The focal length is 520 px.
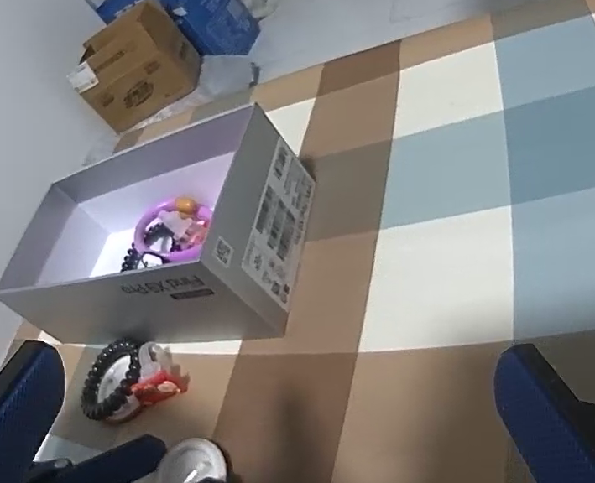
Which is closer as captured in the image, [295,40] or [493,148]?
[493,148]

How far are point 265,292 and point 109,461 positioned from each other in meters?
0.10

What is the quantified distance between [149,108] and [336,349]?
3.677 feet

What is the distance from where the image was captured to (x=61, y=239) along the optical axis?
13.15 inches

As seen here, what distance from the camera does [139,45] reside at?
1090 mm

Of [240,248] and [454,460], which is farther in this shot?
[240,248]

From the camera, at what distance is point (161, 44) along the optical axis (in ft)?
3.62

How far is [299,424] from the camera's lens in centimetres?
20.0

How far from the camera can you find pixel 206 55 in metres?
1.30

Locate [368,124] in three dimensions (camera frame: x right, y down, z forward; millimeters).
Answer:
(42, -67, 293)

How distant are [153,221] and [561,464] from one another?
0.30 metres

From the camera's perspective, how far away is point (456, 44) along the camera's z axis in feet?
0.96

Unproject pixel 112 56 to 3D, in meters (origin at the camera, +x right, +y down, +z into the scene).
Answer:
(-0.433, -0.428, 1.104)

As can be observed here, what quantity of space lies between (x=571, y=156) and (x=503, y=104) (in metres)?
0.06

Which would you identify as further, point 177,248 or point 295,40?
point 295,40

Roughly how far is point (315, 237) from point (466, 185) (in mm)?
79

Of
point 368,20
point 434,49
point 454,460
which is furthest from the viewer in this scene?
point 368,20

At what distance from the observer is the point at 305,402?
0.675 ft

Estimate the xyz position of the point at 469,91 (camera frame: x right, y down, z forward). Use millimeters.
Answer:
(94, -80, 262)

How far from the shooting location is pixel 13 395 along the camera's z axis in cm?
8.2

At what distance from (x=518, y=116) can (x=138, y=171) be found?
0.22 m

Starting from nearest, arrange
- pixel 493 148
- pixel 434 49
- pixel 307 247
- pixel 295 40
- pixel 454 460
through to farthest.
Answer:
pixel 454 460 < pixel 493 148 < pixel 307 247 < pixel 434 49 < pixel 295 40

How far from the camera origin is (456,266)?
0.21m
